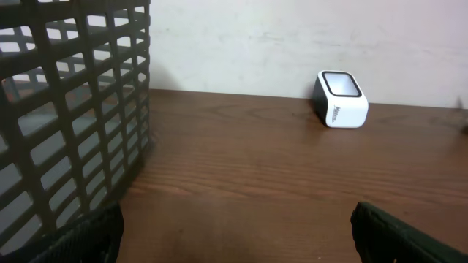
[INFO] fingertip offset to the basket located at <75, 41> (cm; count right and up and forward as positive): -11.0, 5.7, 10.3
